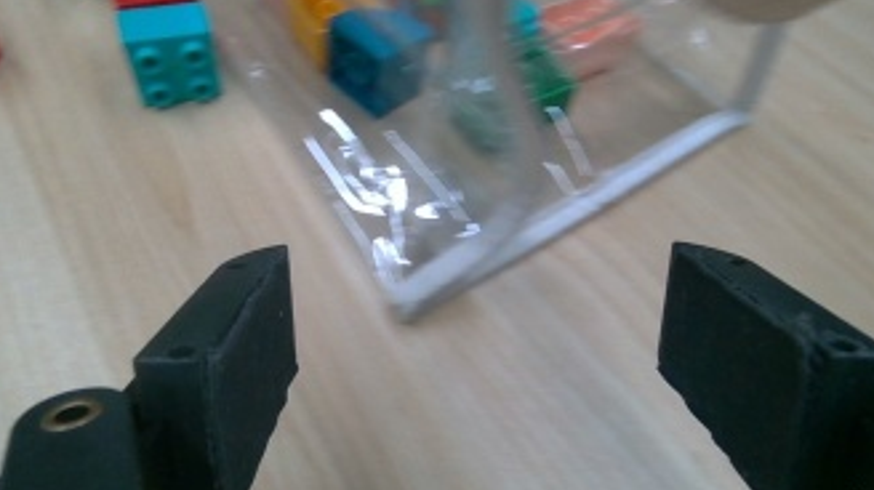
I'd like to know the width of the blue block at (163, 33). I need it in centimeters. No need to be exact.
3cm.
